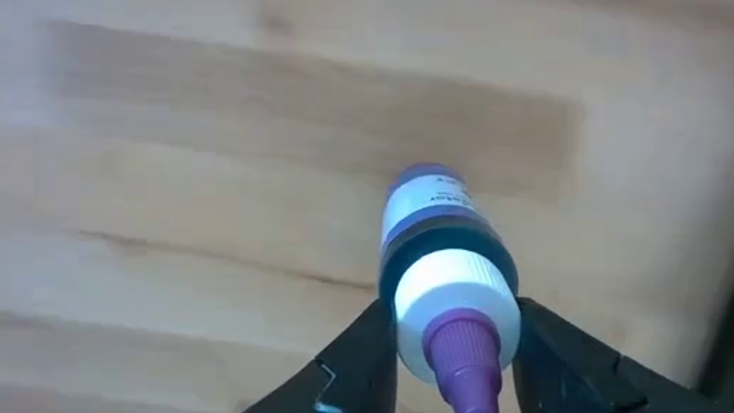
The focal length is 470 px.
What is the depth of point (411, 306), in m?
0.09
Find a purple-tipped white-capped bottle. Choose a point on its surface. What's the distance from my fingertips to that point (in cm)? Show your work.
Where the fingertips would meet: pixel (464, 326), depth ≈ 10.9 cm
Purple-tipped white-capped bottle: pixel (447, 270), depth ≈ 9.5 cm
Forward = object depth − fingertip depth = 9.5 − 10.9 = -1.4 cm
Right of the fingertips ≈ -0.5 cm
Down from the fingertips ≈ -1.4 cm
Total distance = √(forward² + right² + down²) = √((-1.4)² + (-0.5)² + (-1.4)²) = 2.0 cm
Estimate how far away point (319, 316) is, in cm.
22.0
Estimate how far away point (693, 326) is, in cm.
21.4
